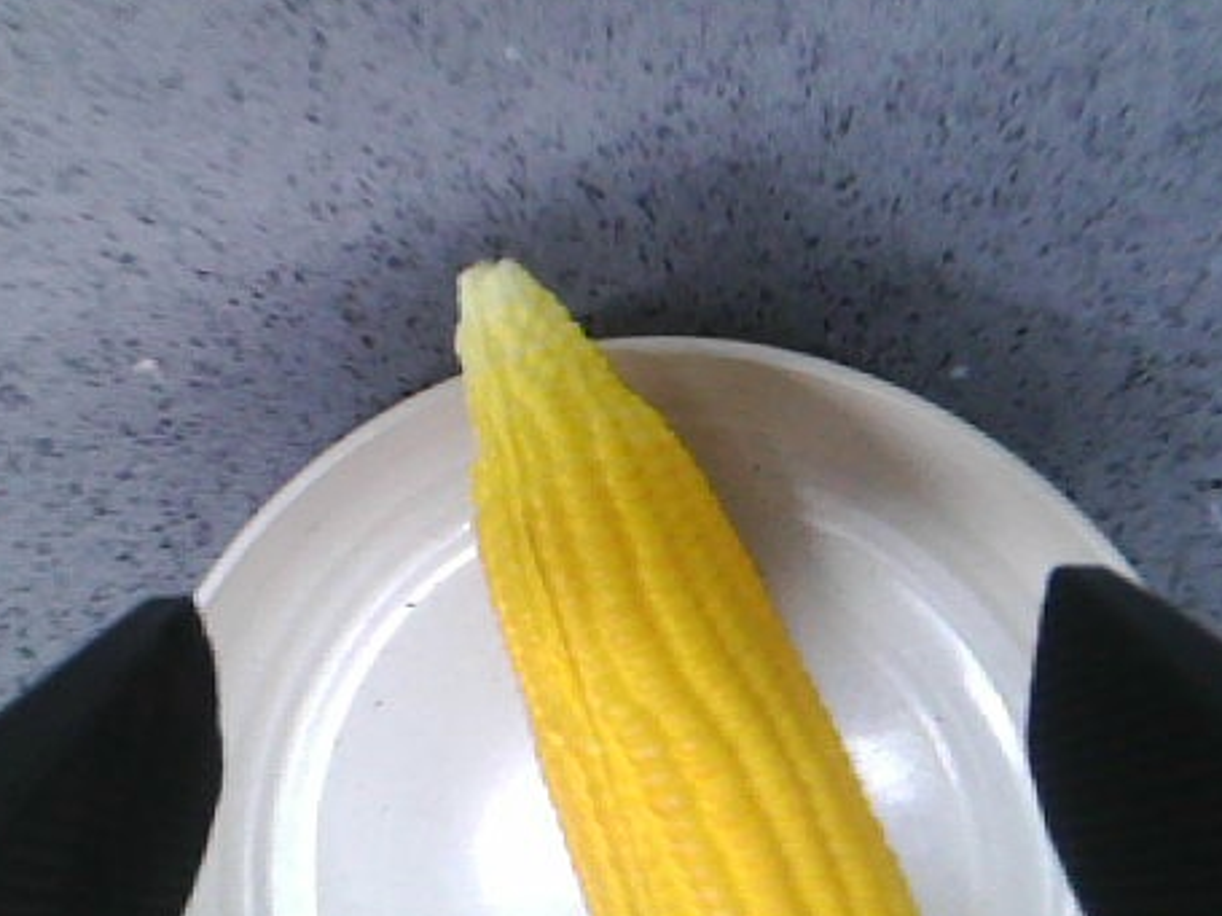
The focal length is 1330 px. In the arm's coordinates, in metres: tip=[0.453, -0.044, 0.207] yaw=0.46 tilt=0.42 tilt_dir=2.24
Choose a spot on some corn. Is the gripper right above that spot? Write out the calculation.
Corn: at (750, 903)
Where the gripper would land: (661, 548)
Gap right in the image ~ 0.014 m
Gap up in the image ~ -0.052 m
Image right, in the arm's axes = (cos(yaw), sin(yaw)) = (cos(0.46), sin(0.46)) = (0.896, 0.444)
Image up, in the arm's axes = (-sin(yaw), cos(yaw)) = (-0.444, 0.896)
Move = gap right * image right + gap up * image up = 0.014 * (0.896, 0.444) + (-0.052) * (-0.444, 0.896) = (0.036, -0.040) m
Target = tip + move = (0.453, -0.044) + (0.036, -0.040) = (0.489, -0.084) m
Distance to move = sqrt(0.036**2 + (-0.040)**2) = 0.054 m
Lined up (within 0.02 m)? 0.054 >= 0.02, so no
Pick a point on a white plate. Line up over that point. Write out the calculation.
White plate: at (388, 887)
Where the gripper would land: (661, 548)
Gap right in the image ~ -0.051 m
Gap up in the image ~ -0.069 m
Image right, in the arm's axes = (cos(yaw), sin(yaw)) = (cos(0.46), sin(0.46)) = (0.896, 0.444)
Image up, in the arm's axes = (-sin(yaw), cos(yaw)) = (-0.444, 0.896)
Move = gap right * image right + gap up * image up = -0.051 * (0.896, 0.444) + (-0.069) * (-0.444, 0.896) = (-0.015, -0.084) m
Target = tip + move = (0.453, -0.044) + (-0.015, -0.084) = (0.438, -0.128) m
Distance to move = sqrt((-0.015)**2 + (-0.084)**2) = 0.085 m
Lined up to begin with (within 0.02 m)? 0.085 >= 0.02, so no
